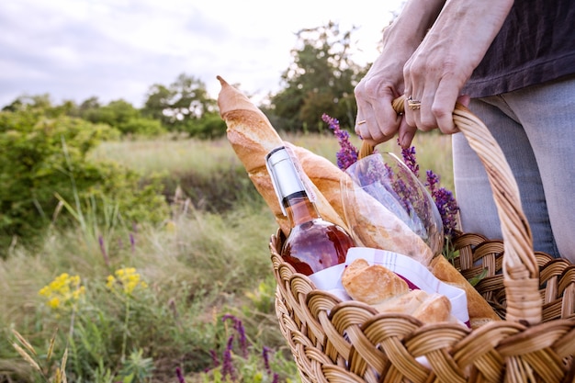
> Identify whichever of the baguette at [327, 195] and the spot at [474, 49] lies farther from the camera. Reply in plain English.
Of the baguette at [327, 195] and the spot at [474, 49], the one farther from the camera is the baguette at [327, 195].
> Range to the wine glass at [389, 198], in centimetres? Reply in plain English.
As far as I can tell, the wine glass at [389, 198] is 71.7 centimeters from the camera.
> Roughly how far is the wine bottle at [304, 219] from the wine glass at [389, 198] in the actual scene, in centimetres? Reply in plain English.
In the real scene, the wine bottle at [304, 219] and the wine glass at [389, 198] are separated by 10.8 centimeters, point to point.
